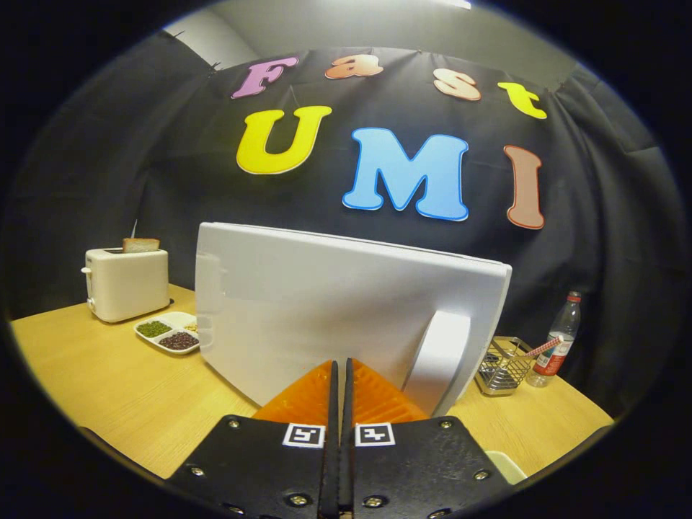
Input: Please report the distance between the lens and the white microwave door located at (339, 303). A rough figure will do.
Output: 15 cm
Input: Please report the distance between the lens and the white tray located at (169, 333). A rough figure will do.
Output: 34 cm
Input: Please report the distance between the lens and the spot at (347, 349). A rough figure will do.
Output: 15 cm
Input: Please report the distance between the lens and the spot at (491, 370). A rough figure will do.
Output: 29 cm
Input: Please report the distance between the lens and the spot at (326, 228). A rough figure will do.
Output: 61 cm
